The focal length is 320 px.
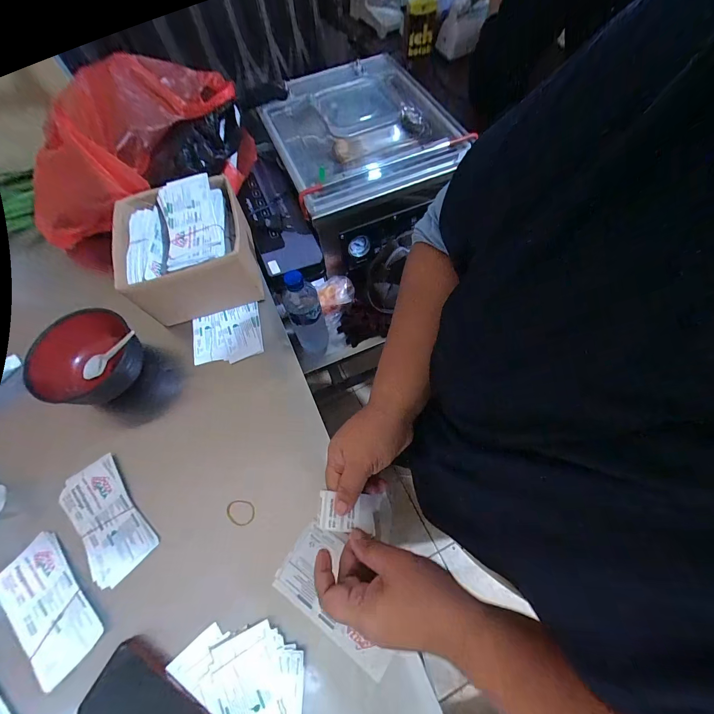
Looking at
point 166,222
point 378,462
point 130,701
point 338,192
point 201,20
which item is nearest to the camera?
point 378,462

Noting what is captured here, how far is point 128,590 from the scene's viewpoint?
0.391m

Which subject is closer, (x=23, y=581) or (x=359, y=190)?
(x=23, y=581)

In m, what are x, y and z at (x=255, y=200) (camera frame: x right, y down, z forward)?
(-0.205, -0.315, 0.653)

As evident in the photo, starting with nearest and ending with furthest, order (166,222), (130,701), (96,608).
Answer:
1. (130,701)
2. (96,608)
3. (166,222)

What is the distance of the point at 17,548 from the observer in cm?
45.3

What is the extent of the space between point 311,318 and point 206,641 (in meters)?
0.464

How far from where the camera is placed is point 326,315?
743 millimetres

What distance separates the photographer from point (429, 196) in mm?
645

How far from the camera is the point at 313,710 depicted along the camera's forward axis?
331 mm

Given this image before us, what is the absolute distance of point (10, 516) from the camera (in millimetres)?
453

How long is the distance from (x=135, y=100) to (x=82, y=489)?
2.083 feet

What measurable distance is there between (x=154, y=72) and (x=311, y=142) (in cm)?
29.9

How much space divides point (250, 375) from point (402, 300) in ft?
0.971

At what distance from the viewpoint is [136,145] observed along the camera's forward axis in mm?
558

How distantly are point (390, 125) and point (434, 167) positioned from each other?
11.7 cm

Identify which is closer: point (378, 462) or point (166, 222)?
point (378, 462)

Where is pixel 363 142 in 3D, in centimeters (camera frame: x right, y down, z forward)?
(1.1, -39.8, 59.9)

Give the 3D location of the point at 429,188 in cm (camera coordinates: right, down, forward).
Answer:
(14.1, -32.7, 62.7)

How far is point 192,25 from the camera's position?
0.957 meters

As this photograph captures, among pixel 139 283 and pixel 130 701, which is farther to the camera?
pixel 139 283

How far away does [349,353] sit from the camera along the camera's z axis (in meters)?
0.730

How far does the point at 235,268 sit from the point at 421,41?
0.763m
